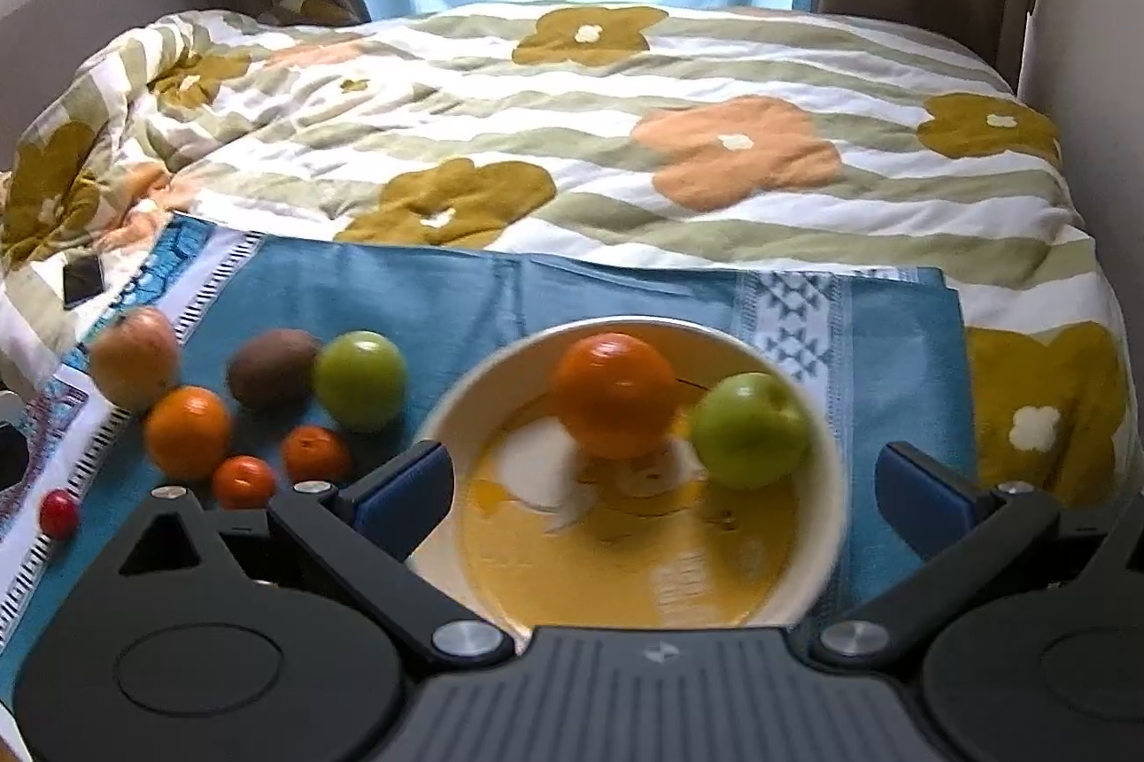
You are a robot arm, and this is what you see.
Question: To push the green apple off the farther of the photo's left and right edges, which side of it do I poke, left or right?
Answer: right

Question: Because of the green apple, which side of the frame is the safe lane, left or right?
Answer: left

